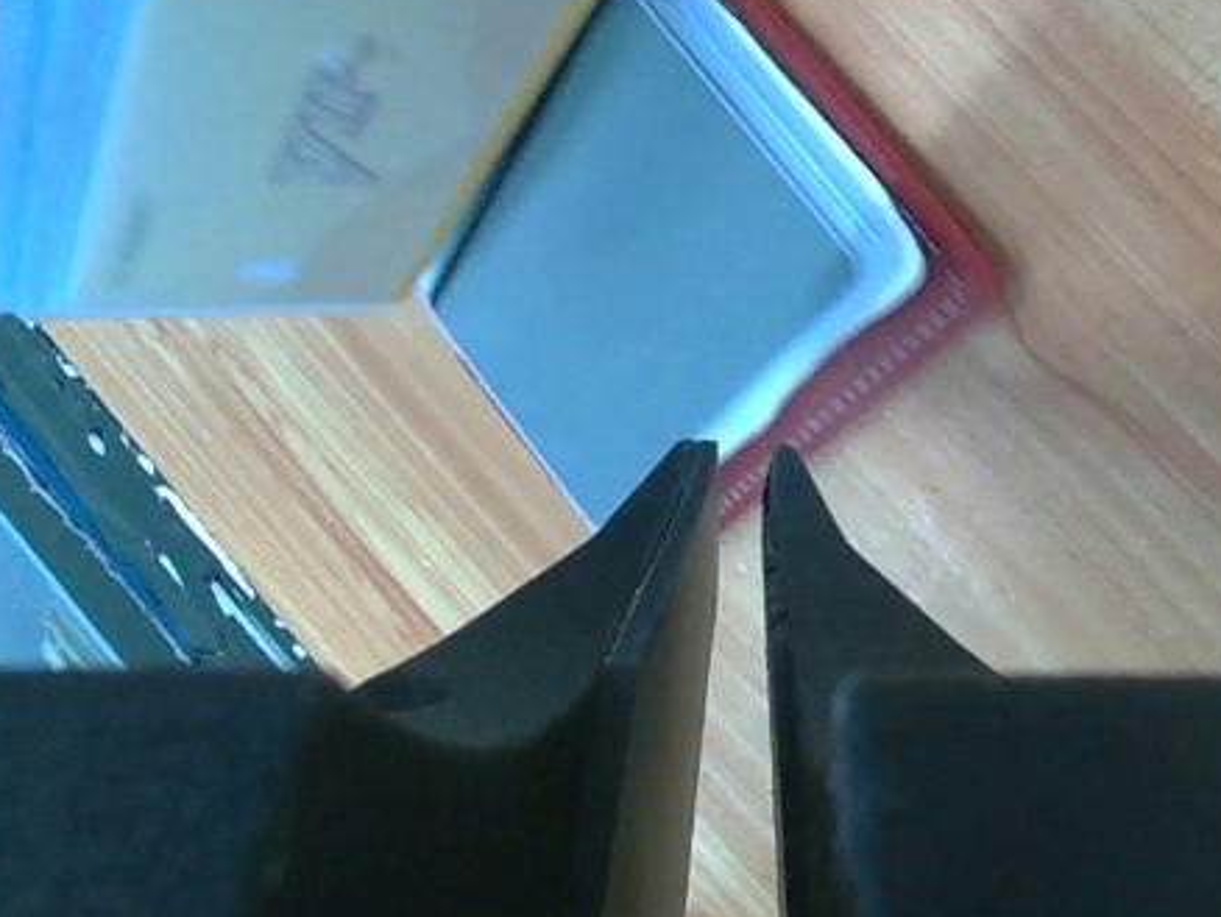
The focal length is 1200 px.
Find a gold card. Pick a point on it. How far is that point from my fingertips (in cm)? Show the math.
Where the fingertips would meet: at (733, 469), depth ≈ 14.9 cm
Gold card: at (344, 51), depth ≈ 14.5 cm
Ahead = object depth - fingertip depth = 14.5 - 14.9 = -0.4 cm
Right of the fingertips ≈ -4.7 cm
Down from the fingertips ≈ -5.1 cm
Straight-line distance = sqrt(ahead^2 + right^2 + down^2) = sqrt((-0.4)^2 + (-4.7)^2 + (-5.1)^2) = 6.9 cm
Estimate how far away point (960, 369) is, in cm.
16.7
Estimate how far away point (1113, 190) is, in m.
0.143
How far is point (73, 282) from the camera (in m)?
0.153
